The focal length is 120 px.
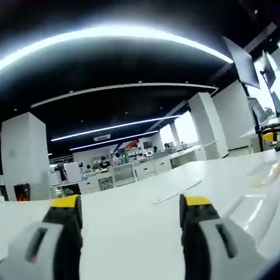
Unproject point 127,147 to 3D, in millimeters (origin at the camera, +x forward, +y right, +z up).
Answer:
(4926, -502, -316)

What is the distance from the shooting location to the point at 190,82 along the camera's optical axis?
3503mm

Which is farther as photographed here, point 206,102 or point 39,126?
point 206,102

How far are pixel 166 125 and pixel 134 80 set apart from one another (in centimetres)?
342.6

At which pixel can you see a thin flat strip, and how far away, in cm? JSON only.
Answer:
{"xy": [176, 193], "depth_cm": 53.8}

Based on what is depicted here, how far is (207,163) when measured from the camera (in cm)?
96.7

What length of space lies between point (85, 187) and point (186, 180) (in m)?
2.072

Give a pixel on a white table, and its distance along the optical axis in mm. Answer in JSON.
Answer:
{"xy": [131, 224], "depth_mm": 350}

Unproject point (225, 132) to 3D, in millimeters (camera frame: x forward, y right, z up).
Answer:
(4272, 3617, 297)

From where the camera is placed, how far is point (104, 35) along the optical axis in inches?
54.36

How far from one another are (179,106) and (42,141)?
518.9 centimetres

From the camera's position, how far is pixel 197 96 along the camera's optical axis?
4.247m

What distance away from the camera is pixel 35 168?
193.1 cm

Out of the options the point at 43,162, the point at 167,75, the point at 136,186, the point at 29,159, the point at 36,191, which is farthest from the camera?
the point at 167,75

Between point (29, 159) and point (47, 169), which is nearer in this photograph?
point (29, 159)

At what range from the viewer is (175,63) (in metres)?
2.520

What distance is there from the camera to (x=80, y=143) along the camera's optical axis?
4572mm

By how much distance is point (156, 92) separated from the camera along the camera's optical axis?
11.870 feet

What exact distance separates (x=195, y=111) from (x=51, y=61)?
4.869 metres
